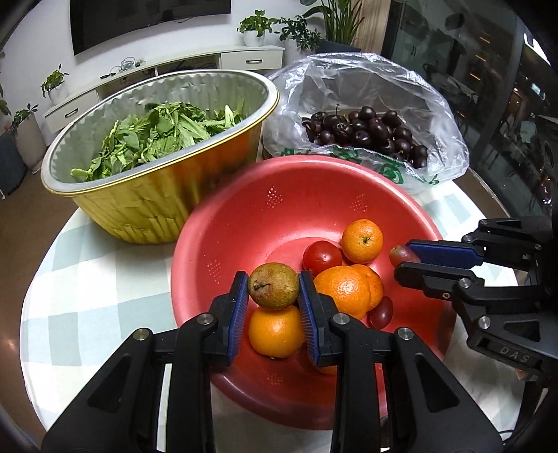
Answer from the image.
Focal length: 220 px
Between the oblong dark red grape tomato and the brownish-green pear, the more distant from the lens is the oblong dark red grape tomato.
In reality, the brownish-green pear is twenty-six millimetres wide.
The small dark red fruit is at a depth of one hundred forty millimetres.
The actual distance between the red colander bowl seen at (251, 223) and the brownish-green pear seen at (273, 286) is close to seventy-seven millimetres.
